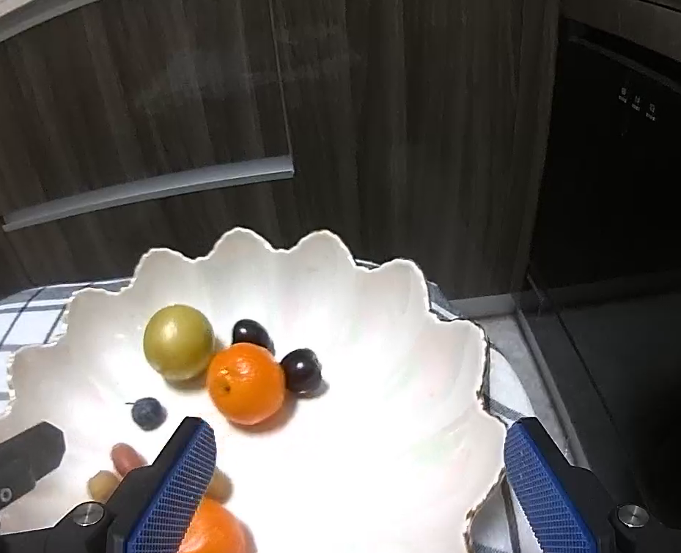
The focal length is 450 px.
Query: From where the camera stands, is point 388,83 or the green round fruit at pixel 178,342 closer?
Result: The green round fruit at pixel 178,342.
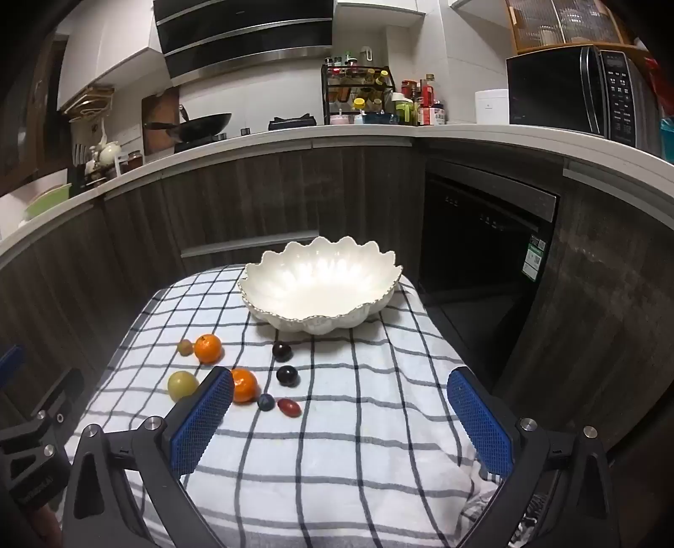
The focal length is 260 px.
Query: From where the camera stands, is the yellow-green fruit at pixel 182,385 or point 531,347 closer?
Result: The yellow-green fruit at pixel 182,385.
